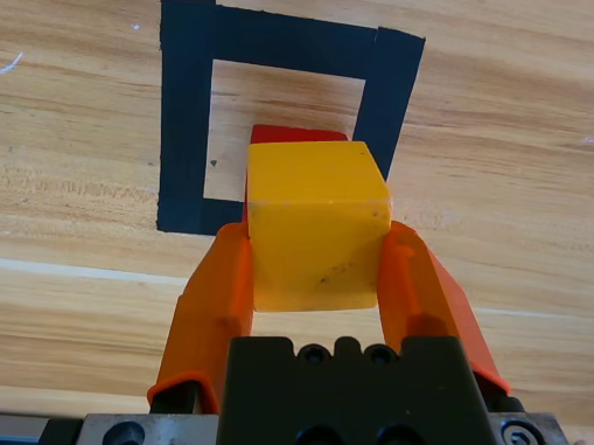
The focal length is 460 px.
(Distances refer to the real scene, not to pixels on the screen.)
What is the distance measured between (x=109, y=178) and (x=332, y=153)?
0.11 m

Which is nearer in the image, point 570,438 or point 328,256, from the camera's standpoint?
point 328,256

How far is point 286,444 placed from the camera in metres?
0.07

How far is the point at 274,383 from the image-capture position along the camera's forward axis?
0.07 meters

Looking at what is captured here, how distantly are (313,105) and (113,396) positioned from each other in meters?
0.21

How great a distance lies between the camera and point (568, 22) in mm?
178

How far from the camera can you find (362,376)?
76mm

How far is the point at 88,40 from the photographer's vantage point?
0.570 ft

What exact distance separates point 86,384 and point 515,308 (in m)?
0.25

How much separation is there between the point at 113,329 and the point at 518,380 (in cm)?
24.1

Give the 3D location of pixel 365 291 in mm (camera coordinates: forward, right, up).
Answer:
(144, 22, -21)

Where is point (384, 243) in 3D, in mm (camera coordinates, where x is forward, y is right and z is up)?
(133, 25, -6)

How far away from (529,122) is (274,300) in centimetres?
13.9

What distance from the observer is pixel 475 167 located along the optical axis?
20.9cm

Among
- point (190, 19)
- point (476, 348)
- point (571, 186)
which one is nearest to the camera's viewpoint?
point (476, 348)

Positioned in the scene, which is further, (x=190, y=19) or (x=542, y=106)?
(x=542, y=106)

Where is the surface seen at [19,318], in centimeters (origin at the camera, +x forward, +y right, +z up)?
(24.1, -14.7, -5.1)

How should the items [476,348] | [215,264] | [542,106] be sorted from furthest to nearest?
[542,106], [215,264], [476,348]

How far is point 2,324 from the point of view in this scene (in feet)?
0.80

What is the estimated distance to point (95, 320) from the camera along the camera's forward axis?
24.4 centimetres

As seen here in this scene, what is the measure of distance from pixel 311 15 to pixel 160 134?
0.08m

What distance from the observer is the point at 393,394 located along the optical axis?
0.07 metres
